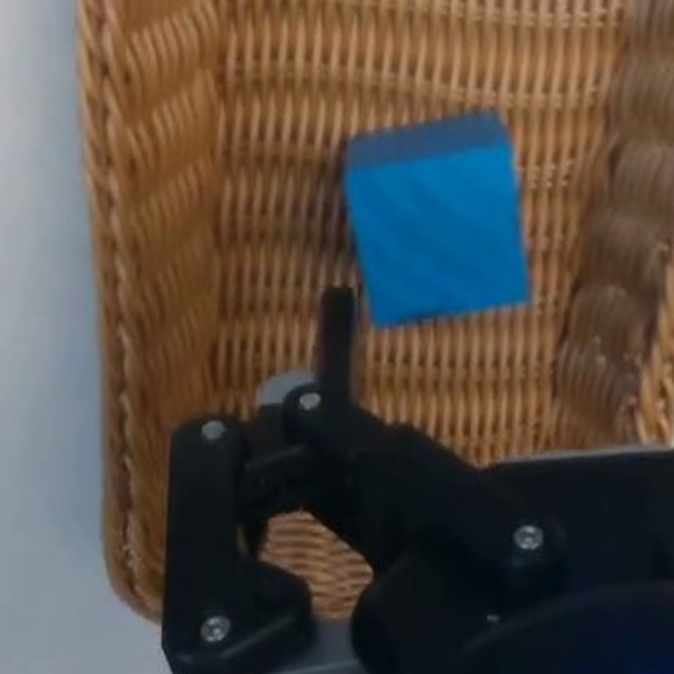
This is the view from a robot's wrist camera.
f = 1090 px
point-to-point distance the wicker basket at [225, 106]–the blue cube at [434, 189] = 3 in
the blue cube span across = 2 in
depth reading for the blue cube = 13 in
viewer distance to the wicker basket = 14 in
